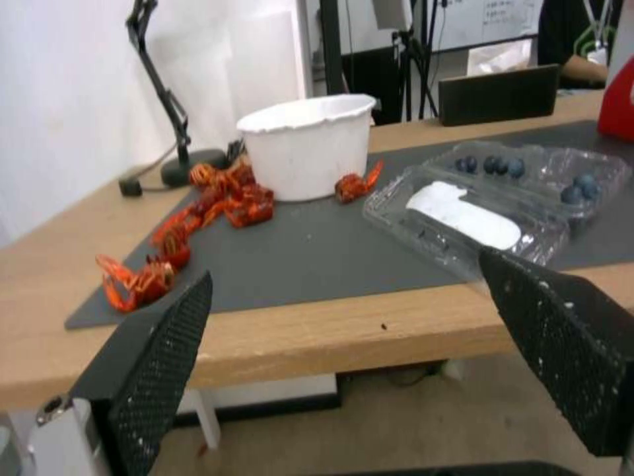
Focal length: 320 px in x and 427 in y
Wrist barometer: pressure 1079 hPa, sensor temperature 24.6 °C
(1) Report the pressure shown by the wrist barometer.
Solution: 1079 hPa
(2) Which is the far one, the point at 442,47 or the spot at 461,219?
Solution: the point at 442,47
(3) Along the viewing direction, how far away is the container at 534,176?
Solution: approximately 15.3 inches
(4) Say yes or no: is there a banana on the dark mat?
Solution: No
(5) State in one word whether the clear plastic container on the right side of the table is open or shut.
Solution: Open
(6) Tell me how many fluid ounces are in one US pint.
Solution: One US pint contains 16 US fluid ounces.
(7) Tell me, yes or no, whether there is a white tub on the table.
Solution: Yes
